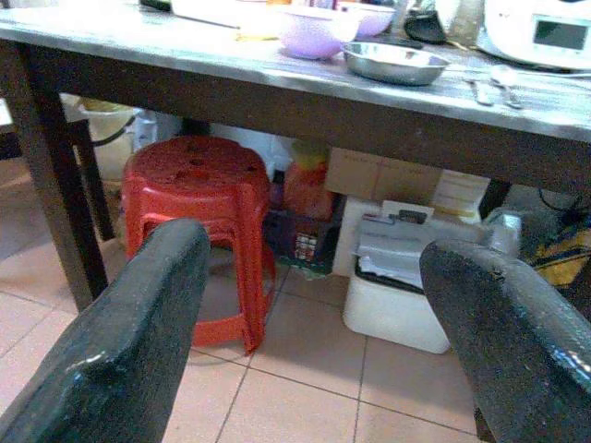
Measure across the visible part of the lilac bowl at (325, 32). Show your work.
Physical size ≈ 11.6 cm
Opposite edges: (278, 32), (355, 32)
Size in the image = 355 - 278 = 77 px
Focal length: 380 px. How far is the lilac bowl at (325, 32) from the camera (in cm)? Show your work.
Distance = focal length · physical size / size in the image = 380 · 11.6 / 77 = 57.2 cm
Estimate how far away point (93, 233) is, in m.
0.874
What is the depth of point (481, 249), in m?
0.088
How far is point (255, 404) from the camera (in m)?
0.864
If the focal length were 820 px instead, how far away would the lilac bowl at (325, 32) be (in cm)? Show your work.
Distance = focal length · physical size / size in the image = 820 · 11.6 / 77 = 123.5 cm
